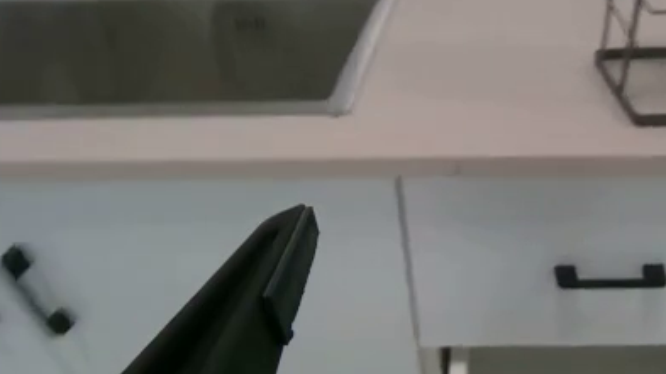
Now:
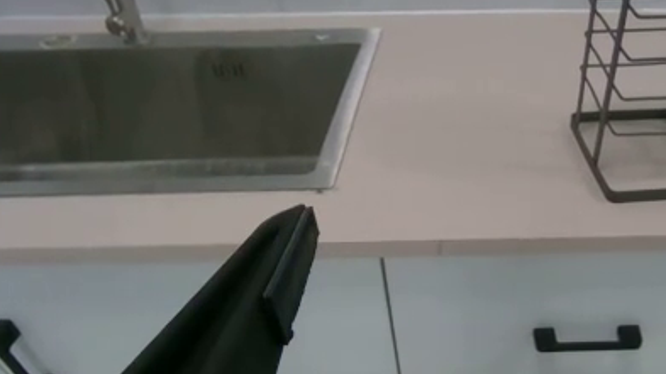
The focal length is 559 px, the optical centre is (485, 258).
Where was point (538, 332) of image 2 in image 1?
[559, 270]
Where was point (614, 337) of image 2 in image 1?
[639, 275]
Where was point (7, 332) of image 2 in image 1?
[16, 262]
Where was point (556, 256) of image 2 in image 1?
[579, 180]
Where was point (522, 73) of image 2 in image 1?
[544, 19]
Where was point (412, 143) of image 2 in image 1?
[430, 75]
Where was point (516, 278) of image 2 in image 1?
[536, 205]
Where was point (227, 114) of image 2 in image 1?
[244, 69]
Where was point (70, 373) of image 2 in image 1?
[83, 305]
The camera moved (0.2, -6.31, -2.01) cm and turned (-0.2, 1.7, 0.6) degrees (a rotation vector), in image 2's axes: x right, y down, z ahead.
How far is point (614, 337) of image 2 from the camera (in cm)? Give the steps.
Match in image 1: (639, 275)
Lens distortion: small
With the camera's turn undone = (639, 275) rotated by (0.2, -1.7, -0.6) degrees = (621, 271)
Disparity in y = 271 - 337 = -66 px
Pixels from centre = 271 - 258 = 13 px
Depth = (focal length * move down - pixels from centre * move ahead) / disparity = (559 * (-6.31) - 13 * (-2.01)) / (-66) = (-3527.29 - (-26.13)) / (-66) = -3501.16 / (-66) = 53.0 cm
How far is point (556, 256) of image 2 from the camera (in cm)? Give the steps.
Match in image 1: (579, 180)
Lens distortion: small
With the camera's turn undone = (579, 180) rotated by (0.2, -1.7, -0.6) degrees = (561, 177)
Disparity in y = 177 - 256 = -79 px
Pixels from centre = 177 - 258 = -81 px
Depth = (focal length * move down - pixels from centre * move ahead) / disparity = (559 * (-6.31) - (-81) * (-2.01)) / (-79) = (-3527.29 - 162.81) / (-79) = -3690.1 / (-79) = 46.7 cm
